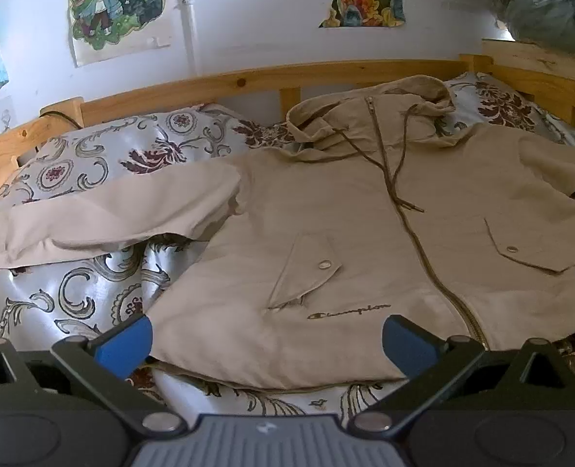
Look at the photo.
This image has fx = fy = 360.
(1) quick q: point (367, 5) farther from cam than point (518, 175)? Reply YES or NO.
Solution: YES
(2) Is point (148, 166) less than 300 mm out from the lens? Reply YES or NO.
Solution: NO
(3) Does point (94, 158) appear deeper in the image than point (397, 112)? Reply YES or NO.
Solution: NO
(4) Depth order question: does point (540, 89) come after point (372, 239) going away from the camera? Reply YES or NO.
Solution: YES
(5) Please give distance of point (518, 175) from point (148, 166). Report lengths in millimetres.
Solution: It comes to 607 mm.
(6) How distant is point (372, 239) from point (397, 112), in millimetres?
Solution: 295 mm or so.
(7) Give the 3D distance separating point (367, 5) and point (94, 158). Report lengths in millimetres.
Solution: Roughly 726 mm in a straight line.
